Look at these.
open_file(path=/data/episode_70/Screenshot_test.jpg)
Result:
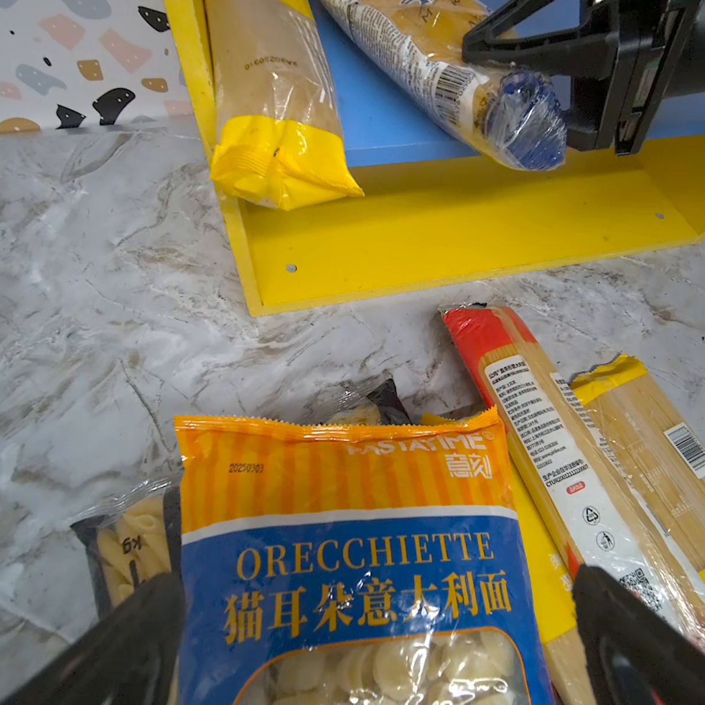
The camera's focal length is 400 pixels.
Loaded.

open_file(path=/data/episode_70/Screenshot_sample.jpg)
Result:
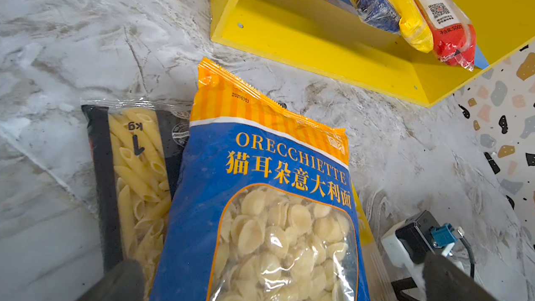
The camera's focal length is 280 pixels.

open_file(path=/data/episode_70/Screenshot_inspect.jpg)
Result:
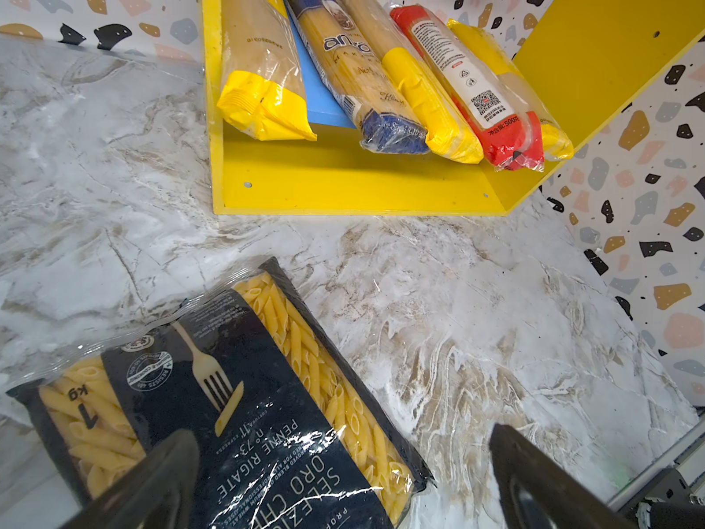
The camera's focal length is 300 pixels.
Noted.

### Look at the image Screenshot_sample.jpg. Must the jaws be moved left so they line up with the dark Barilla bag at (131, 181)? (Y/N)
Y

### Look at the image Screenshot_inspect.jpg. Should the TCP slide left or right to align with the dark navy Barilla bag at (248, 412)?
left

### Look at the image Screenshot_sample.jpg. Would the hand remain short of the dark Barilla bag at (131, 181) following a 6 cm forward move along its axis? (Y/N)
Y

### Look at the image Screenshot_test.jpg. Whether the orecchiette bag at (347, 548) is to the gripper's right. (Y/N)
N

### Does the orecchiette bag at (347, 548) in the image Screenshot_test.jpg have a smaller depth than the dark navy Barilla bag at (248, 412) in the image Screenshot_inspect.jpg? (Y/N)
Y

